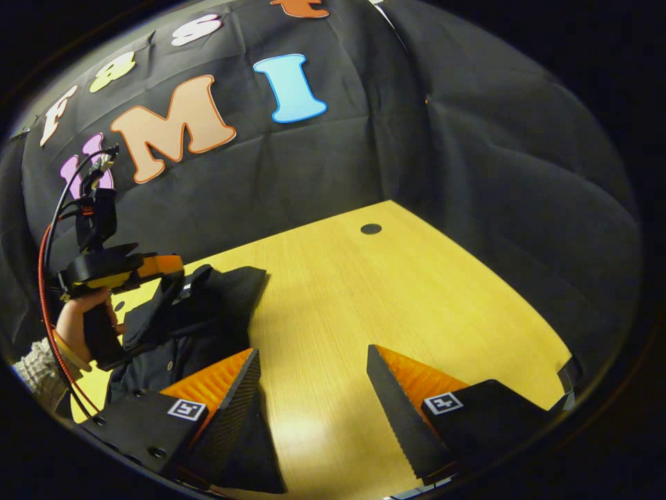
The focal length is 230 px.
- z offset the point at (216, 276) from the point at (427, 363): 10in
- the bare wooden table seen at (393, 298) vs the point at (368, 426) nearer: The point at (368, 426)
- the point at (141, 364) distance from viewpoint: 10in
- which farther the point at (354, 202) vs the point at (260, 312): The point at (354, 202)
